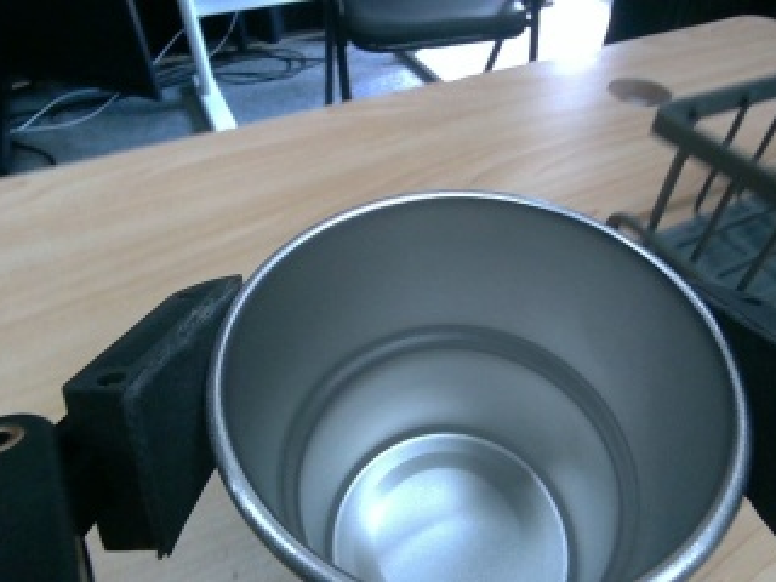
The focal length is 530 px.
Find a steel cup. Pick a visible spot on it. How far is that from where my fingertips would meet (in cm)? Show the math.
Where the fingertips would meet: at (457, 321), depth ≈ 11.2 cm
Steel cup: at (476, 401), depth ≈ 11.6 cm
Ahead = object depth - fingertip depth = 11.6 - 11.2 = 0.4 cm
Right of the fingertips ≈ 0.5 cm
Down from the fingertips ≈ 1.8 cm
Straight-line distance = √(ahead² + right² + down²) = √(0.4² + 0.5² + 1.8²) = 1.9 cm
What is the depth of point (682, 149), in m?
0.169
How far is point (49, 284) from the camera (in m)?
0.257
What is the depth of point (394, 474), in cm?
11.9
